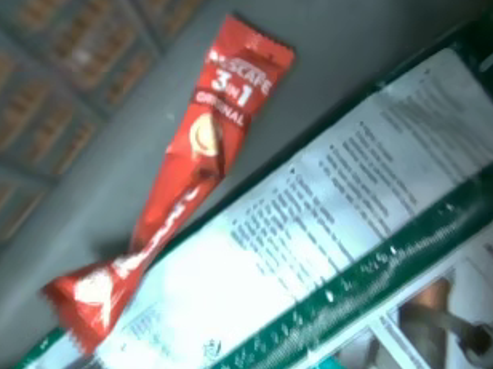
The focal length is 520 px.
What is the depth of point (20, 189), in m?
0.199
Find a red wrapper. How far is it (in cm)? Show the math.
Location: (247, 64)
Endpoints: (68, 328), (267, 36)
Apparent size = sqrt((267 - 68)^2 + (328 - 36)^2) = 353 px
Actual size ≈ 14.7 cm
Depth = focal length * actual size / apparent size = 520 * 14.7 / 353 = 21.7 cm
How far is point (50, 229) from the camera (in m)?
0.232
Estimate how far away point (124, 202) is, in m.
0.231
